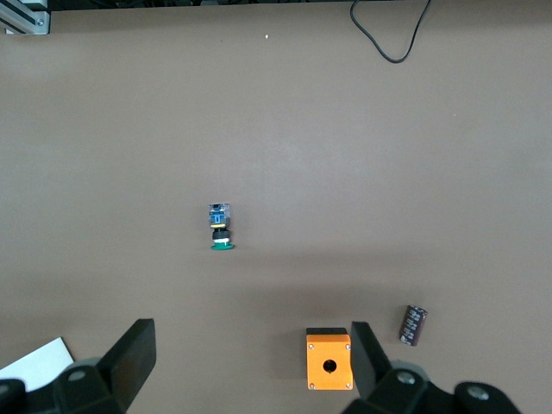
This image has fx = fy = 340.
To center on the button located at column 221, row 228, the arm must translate left.
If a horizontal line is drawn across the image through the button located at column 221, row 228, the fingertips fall below it.
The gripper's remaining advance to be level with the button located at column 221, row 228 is 42 centimeters.
